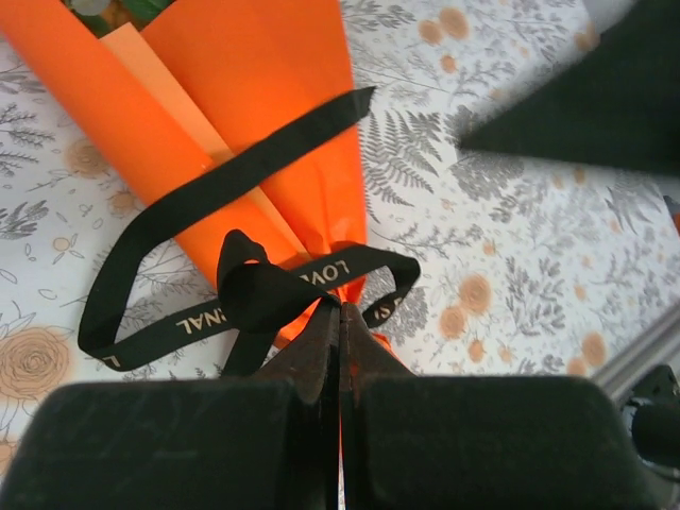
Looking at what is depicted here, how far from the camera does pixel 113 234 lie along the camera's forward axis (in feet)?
0.95

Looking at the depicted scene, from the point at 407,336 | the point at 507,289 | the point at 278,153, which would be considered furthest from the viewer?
the point at 507,289

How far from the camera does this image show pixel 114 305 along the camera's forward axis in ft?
0.93

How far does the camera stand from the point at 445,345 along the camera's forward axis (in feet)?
1.28

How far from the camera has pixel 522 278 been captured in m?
0.44

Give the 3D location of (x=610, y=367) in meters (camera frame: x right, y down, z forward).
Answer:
(0.320, 0.130, 0.480)

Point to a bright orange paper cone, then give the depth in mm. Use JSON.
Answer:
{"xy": [256, 96], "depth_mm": 291}

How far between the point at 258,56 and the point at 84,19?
120mm

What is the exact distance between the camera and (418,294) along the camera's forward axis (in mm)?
387

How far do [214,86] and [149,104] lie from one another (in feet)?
0.15

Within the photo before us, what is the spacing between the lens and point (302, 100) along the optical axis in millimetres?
303

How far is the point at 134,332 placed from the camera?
287 millimetres

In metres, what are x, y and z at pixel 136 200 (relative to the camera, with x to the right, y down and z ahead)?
(-0.145, -0.040, 0.301)

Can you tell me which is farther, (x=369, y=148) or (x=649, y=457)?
(x=649, y=457)

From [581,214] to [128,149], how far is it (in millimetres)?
493

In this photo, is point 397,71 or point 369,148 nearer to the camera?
point 369,148

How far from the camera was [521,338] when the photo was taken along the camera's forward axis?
1.411 ft

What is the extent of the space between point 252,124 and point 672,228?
1.983 ft
